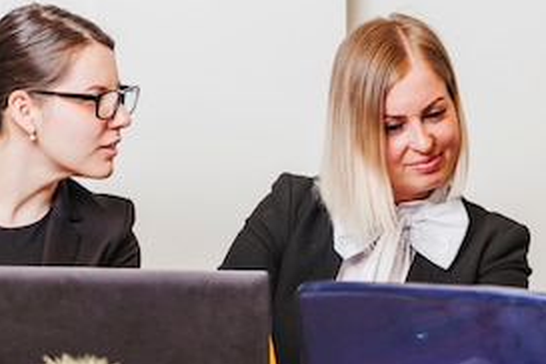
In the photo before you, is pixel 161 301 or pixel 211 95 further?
pixel 211 95

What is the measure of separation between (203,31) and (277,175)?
1.04 feet

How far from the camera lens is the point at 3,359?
196cm

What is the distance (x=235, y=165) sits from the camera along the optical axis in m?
3.22

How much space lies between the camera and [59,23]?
2882 millimetres

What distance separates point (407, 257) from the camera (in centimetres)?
288

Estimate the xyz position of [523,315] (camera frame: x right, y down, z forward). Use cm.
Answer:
(27, 14, 175)

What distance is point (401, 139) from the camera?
2841 mm

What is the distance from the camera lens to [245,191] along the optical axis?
3240 millimetres

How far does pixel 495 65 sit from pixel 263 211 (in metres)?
0.65

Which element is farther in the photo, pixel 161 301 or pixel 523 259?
pixel 523 259

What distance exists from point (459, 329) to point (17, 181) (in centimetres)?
126

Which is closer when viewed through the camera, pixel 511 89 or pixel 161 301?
pixel 161 301

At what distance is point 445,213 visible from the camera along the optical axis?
285 cm

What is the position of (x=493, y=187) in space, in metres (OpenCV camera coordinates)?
(0.44, 0.01, 3.30)

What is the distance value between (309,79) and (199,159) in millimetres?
266

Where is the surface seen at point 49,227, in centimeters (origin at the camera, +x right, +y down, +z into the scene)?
(-39, 8, 282)

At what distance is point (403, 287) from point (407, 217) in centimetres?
105

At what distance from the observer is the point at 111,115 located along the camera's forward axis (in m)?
2.88

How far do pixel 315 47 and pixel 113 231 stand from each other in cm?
63

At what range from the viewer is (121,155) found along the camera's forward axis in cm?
324
